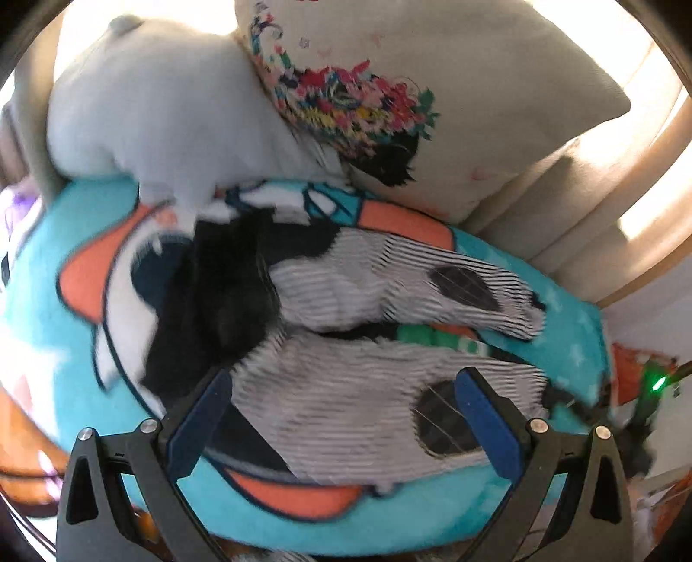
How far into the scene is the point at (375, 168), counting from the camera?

About 26.4 cm from the camera.

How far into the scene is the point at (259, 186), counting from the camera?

About 29.1 cm from the camera.

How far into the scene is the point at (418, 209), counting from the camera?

About 34.0 cm from the camera.

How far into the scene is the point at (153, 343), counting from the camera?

About 18.0 cm from the camera.

